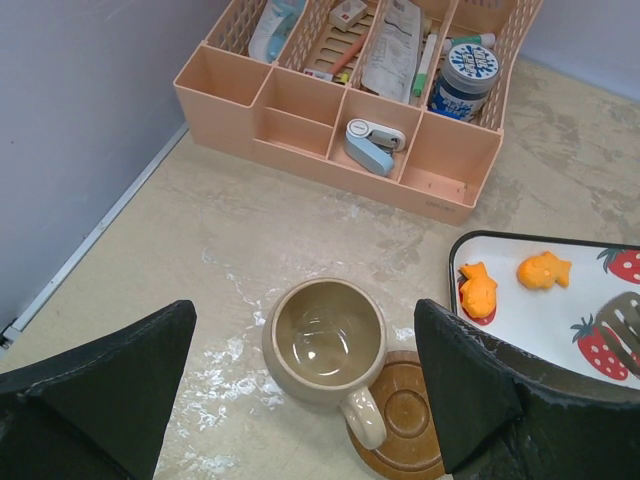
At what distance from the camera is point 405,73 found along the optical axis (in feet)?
1.644

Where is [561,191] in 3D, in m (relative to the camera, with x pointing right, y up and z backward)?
(0.287, 0.063, -0.469)

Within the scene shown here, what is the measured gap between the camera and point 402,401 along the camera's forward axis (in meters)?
0.349

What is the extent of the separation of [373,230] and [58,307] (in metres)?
0.322

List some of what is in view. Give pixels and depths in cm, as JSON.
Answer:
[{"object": "orange fish-shaped sweet", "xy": [477, 290], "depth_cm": 38.3}, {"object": "brown round saucer", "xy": [395, 424], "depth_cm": 34.0}, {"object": "tan ceramic mug", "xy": [324, 341], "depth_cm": 36.1}]

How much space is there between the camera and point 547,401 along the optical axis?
0.203 feet

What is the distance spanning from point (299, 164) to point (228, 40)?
173mm

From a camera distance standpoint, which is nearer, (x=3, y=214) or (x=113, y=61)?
(x=3, y=214)

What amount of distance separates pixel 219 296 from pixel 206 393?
9.0 cm

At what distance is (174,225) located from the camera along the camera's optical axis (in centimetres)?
41.2

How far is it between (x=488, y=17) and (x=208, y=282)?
20.06 inches

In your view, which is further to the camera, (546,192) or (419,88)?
(419,88)

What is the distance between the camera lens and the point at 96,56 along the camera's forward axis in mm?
373

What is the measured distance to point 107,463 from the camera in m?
0.088

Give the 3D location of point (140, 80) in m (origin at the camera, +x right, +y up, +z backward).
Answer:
(-0.208, 0.183, -0.433)

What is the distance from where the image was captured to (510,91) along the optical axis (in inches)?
21.04

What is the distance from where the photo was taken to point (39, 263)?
395 mm

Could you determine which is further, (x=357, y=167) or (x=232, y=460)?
(x=357, y=167)
